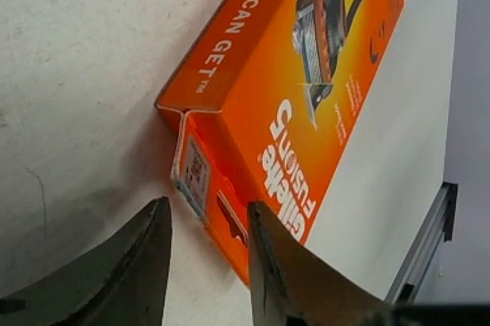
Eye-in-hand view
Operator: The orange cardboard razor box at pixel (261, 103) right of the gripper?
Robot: yes
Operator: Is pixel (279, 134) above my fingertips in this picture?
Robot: yes
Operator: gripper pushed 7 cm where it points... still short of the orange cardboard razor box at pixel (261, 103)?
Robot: no
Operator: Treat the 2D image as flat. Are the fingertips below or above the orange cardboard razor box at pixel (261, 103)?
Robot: below
